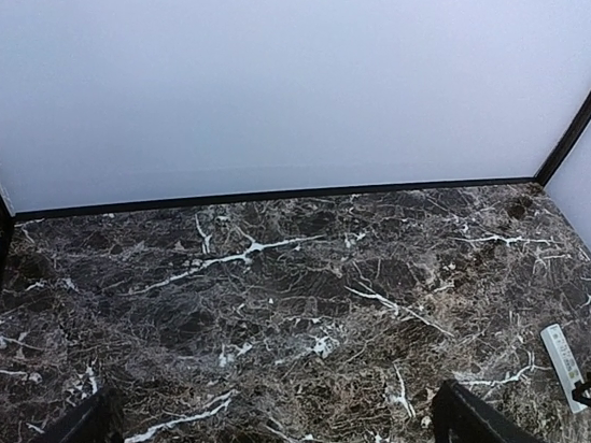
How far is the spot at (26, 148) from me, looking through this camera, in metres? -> 0.39 metres
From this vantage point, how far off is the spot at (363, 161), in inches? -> 24 inches
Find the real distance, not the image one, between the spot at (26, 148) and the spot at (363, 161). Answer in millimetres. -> 520 millimetres
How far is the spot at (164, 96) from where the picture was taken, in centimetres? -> 42 centimetres
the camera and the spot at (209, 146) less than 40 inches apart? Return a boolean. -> true
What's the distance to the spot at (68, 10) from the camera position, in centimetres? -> 30 centimetres
